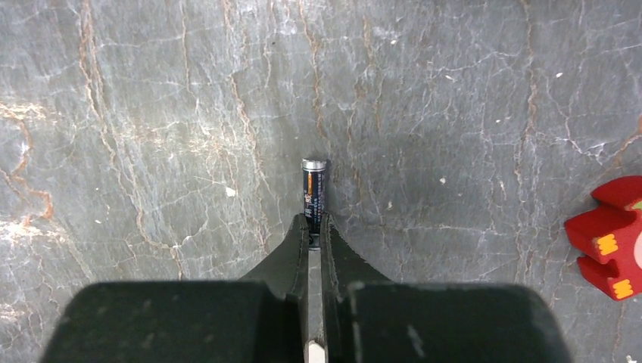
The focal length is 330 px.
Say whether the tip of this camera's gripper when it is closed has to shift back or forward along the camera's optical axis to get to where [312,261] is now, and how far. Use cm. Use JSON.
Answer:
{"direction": "back", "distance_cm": 5.8}

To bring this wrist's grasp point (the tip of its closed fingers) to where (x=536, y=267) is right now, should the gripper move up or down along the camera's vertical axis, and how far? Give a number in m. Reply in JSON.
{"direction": "down", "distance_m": 0.025}

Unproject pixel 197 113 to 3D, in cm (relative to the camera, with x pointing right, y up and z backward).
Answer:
(-5.2, 3.0, -14.0)

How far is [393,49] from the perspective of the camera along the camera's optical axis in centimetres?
13.2

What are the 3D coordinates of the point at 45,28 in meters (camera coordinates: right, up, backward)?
(-0.110, 0.062, -0.130)

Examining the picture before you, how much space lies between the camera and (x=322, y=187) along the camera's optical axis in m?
0.14

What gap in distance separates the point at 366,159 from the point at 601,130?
4.05 inches

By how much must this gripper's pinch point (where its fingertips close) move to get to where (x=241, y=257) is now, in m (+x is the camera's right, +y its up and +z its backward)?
(-0.037, -0.020, -0.011)

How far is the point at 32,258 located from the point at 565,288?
0.27 meters

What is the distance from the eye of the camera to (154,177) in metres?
0.15

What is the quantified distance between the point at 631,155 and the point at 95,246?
252 mm

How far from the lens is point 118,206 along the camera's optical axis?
0.15 meters

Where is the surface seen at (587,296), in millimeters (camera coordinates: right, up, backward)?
(137, -58, -166)

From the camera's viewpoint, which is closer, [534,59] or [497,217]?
[534,59]

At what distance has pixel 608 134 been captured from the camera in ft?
0.46

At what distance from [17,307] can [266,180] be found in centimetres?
15.1

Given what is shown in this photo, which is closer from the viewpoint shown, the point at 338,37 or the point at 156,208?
the point at 338,37

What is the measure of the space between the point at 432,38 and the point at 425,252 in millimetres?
96

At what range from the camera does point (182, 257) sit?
0.527 ft

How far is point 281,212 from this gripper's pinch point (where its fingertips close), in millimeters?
17

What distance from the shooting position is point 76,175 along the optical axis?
0.15m

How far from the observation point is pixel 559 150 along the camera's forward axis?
0.471ft

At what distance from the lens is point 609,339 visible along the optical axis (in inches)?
6.83

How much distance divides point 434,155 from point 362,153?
0.106ft
